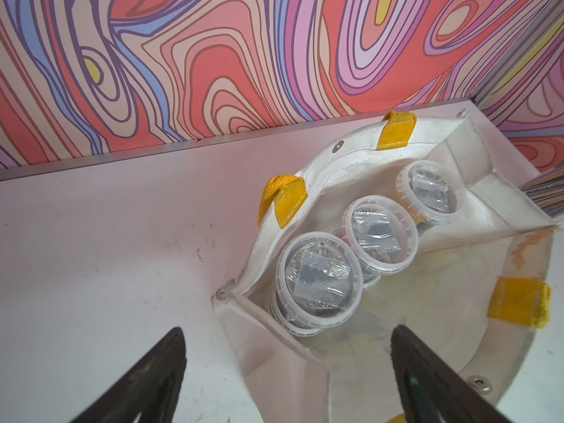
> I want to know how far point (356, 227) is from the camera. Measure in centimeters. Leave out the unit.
22.0
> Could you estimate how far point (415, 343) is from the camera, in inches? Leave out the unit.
3.2
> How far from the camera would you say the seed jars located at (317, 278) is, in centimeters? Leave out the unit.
19.1
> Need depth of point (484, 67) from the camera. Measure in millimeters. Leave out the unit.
649
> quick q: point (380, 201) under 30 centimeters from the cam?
yes
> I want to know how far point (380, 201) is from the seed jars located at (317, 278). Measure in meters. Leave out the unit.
0.098
